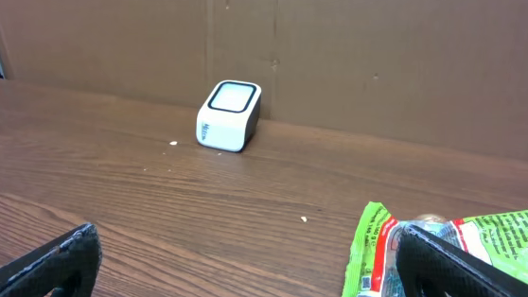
Distance from the claw tips to the green packet is estimated at 25.1 cm.
